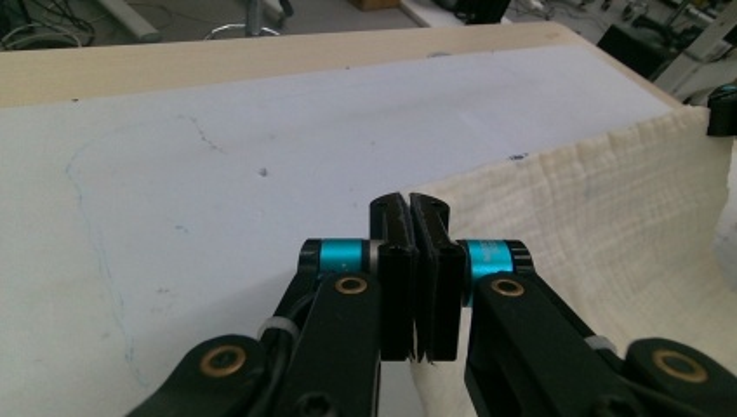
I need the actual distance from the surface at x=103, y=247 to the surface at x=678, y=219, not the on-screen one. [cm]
34.2 cm
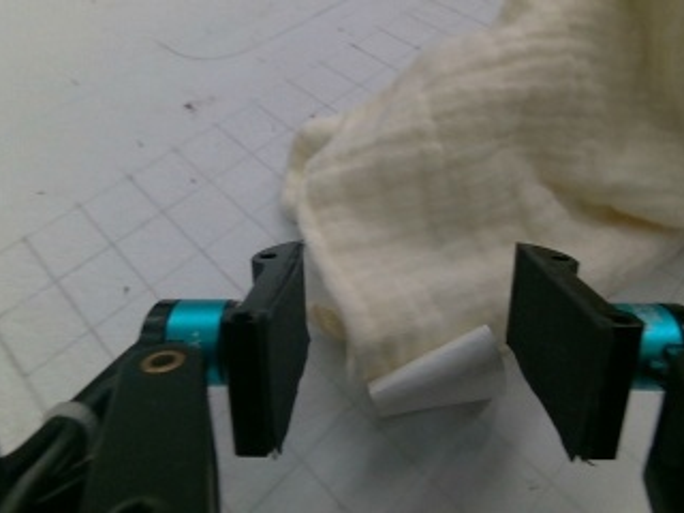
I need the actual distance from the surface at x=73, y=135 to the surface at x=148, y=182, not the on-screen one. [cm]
4.5 cm
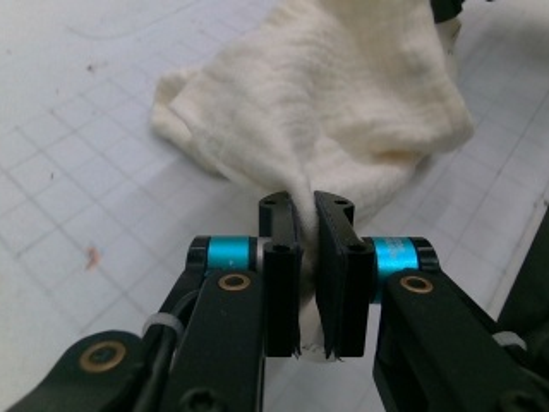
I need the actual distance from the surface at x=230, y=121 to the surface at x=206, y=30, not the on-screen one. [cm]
15.4 cm
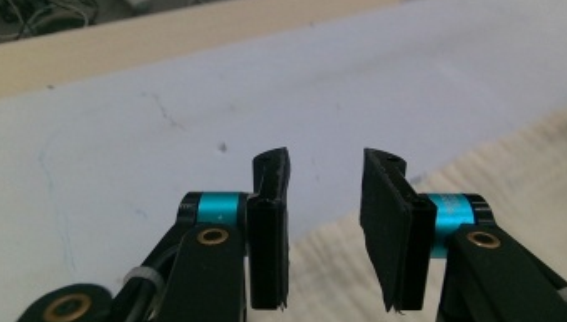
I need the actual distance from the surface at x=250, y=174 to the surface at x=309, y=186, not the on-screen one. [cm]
3.4 cm
